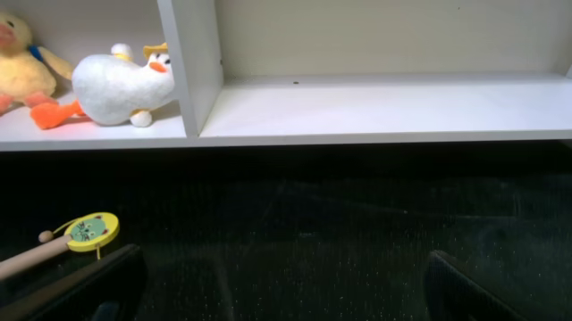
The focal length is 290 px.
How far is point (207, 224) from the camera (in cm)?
32.0
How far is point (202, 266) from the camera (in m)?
0.275
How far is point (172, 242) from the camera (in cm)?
30.0
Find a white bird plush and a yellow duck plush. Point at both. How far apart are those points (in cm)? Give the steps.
White bird plush: at (121, 89), depth ≈ 31.1 cm
Yellow duck plush: at (27, 77), depth ≈ 38.1 cm
Gap across the image ≈ 16.7 cm
Depth gap = 38.1 - 31.1 = 7.0 cm
Distance = √(gap across the image² + depth gap²) = √(16.7² + 7.0²) = 18.1 cm
